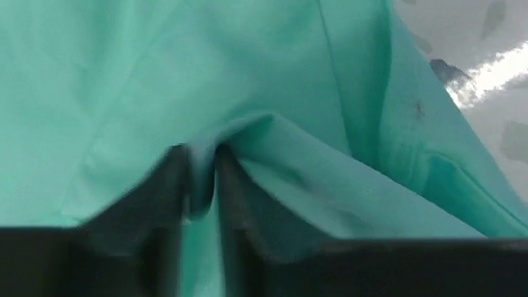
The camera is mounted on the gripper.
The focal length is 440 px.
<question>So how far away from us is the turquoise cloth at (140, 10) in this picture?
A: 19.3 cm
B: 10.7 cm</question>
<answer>A</answer>
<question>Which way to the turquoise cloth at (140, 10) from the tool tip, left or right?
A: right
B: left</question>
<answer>B</answer>
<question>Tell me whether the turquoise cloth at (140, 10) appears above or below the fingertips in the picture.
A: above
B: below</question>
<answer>A</answer>
